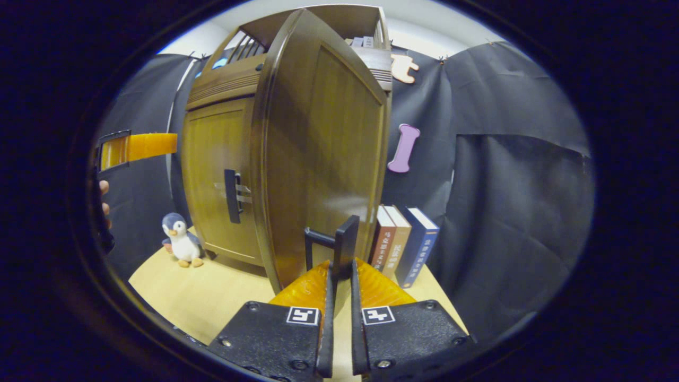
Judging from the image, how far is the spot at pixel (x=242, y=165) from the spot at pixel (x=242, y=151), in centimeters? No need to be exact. 4 cm or so.
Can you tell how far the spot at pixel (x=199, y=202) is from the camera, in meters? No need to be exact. I'd say 0.38 m.
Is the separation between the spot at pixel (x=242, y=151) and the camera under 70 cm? yes
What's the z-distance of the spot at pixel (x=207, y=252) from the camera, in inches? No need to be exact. 19 in, roughly.
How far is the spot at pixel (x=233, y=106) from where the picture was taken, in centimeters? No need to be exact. About 29 cm from the camera.
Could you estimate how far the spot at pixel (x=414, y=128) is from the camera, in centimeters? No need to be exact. That's 86 cm.
